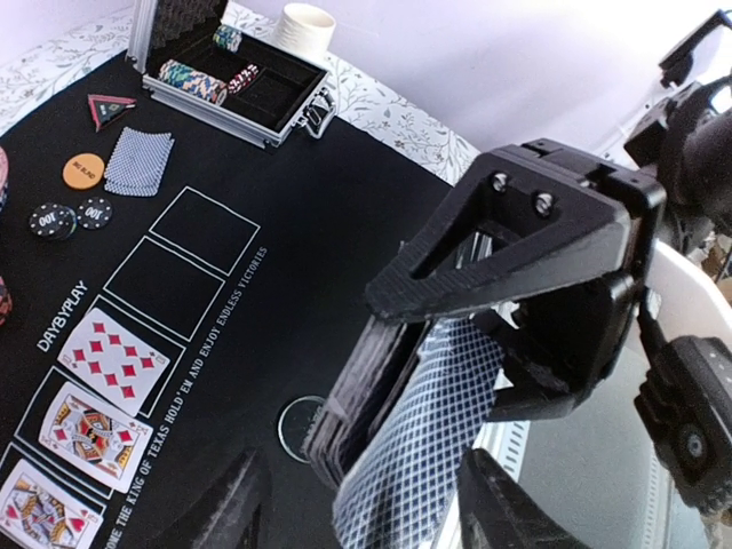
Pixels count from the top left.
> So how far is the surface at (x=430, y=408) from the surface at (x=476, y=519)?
39 millimetres
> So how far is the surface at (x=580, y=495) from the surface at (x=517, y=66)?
701 millimetres
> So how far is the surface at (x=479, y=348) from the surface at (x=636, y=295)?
65 millimetres
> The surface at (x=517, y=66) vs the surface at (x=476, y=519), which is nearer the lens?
the surface at (x=476, y=519)
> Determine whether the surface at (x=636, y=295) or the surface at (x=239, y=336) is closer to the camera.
the surface at (x=636, y=295)
